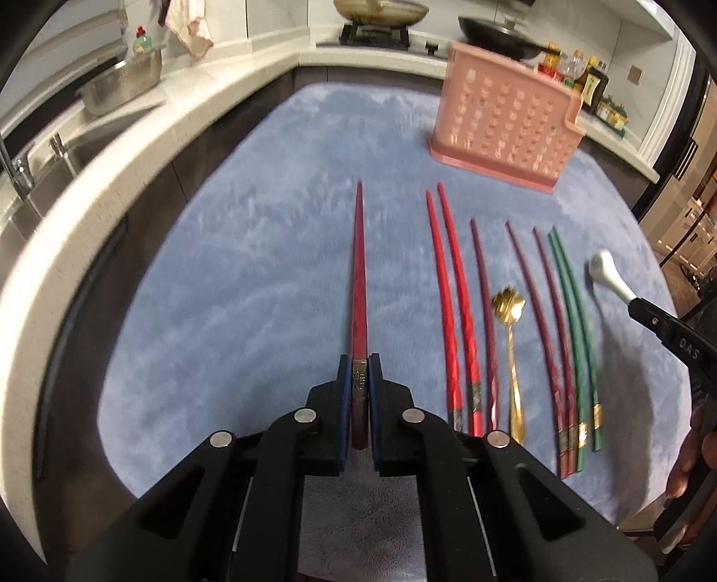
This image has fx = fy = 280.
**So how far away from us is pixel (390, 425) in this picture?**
3.1 inches

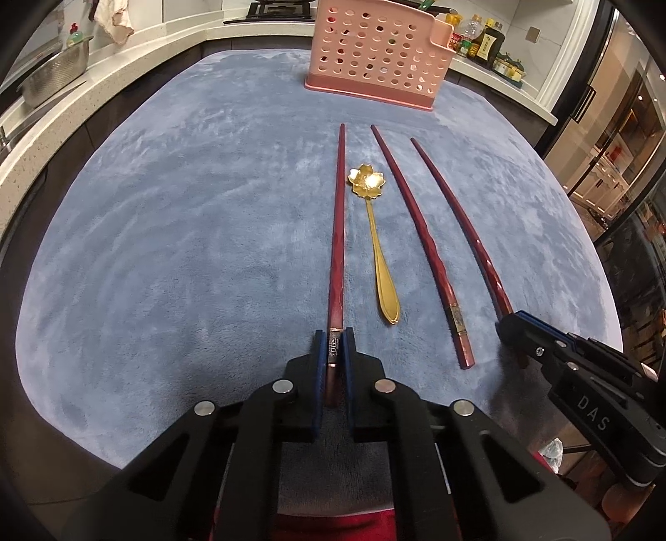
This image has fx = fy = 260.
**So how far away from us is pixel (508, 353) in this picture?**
5.4 inches

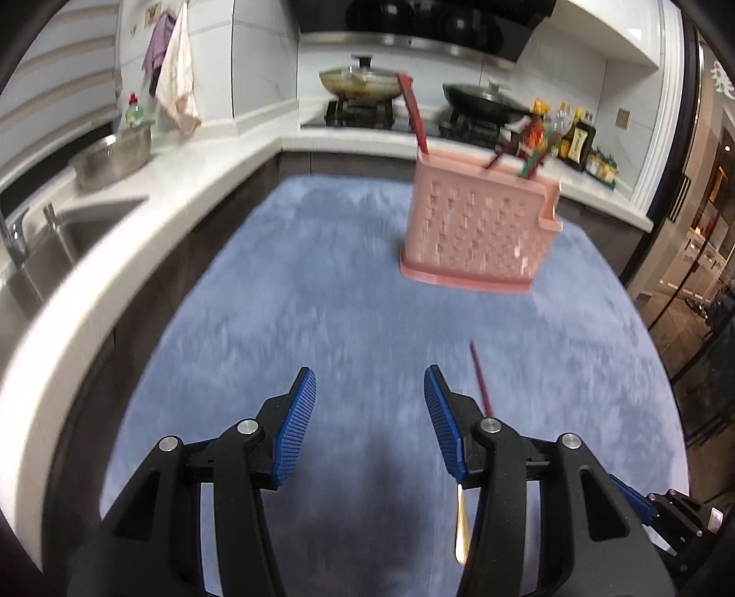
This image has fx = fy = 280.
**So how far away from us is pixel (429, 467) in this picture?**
7.5 inches

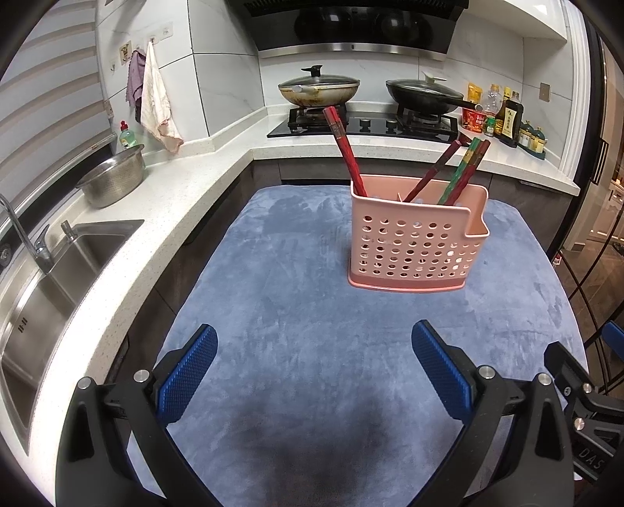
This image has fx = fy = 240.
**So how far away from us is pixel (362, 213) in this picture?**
10.2 inches

